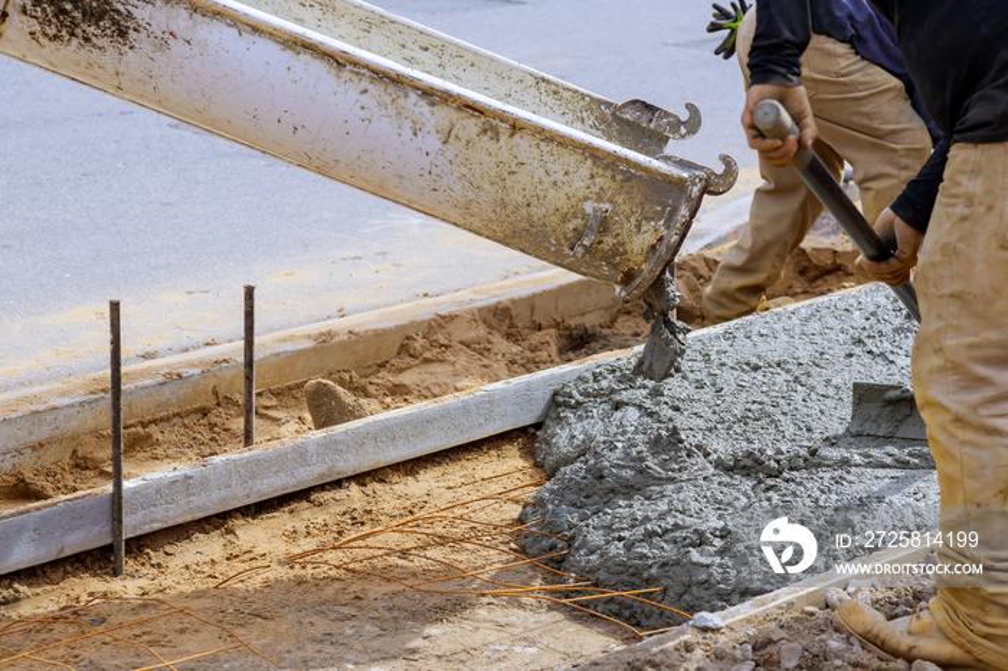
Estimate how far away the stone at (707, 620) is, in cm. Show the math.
Edge pixels: (692, 617), (724, 625)
Physical size ≈ 8.4 cm
Apparent size = √((724 - 692)² + (625 - 617)²) = 33 px
Focal length ≈ 2210 px
Depth = focal length · physical size / apparent size = 2210 · 8.4 / 33 = 562.5 cm
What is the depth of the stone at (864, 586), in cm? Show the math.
Edge pixels: (846, 587), (877, 586)
Physical size ≈ 8.6 cm
Apparent size = √((877 - 846)² + (587 - 586)²) = 31 px
Depth = focal length · physical size / apparent size = 2210 · 8.6 / 31 = 613.1 cm
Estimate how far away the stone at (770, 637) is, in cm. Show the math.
Edge pixels: (753, 645), (786, 632)
Physical size ≈ 8.8 cm
Apparent size = √((786 - 753)² + (645 - 632)²) = 35 px
Depth = focal length · physical size / apparent size = 2210 · 8.8 / 35 = 555.7 cm
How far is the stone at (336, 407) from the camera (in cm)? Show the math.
Edge pixels: (310, 417), (363, 403)
Physical size ≈ 21.2 cm
Apparent size = √((363 - 310)² + (417 - 403)²) = 55 px
Depth = focal length · physical size / apparent size = 2210 · 21.2 / 55 = 851.9 cm
